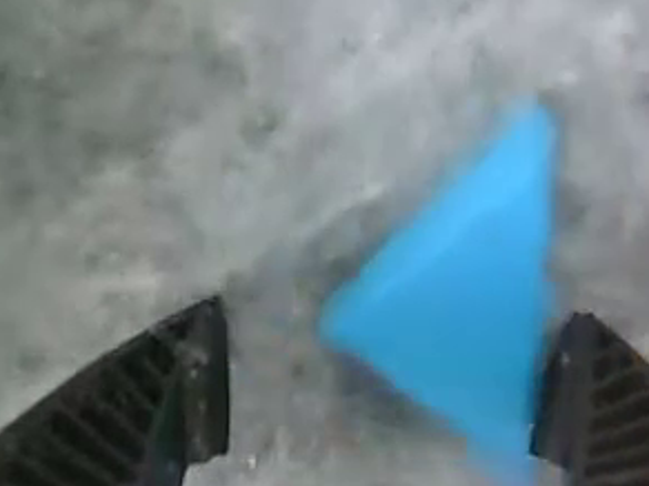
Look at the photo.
i need the depth for pixel (x=347, y=14)
I need it in inches. approximately 4.6 inches
How far does pixel (x=78, y=420) sit from pixel (x=107, y=72) (inches)? approximately 1.7 inches
From where this photo was taken, how far away is pixel (x=323, y=269) (inches)? approximately 5.2 inches
Compute the depth of pixel (x=283, y=176) in camera coordinates. I need it in inches. approximately 4.9 inches
What is the depth value of pixel (x=107, y=72) (inches)? approximately 4.7 inches
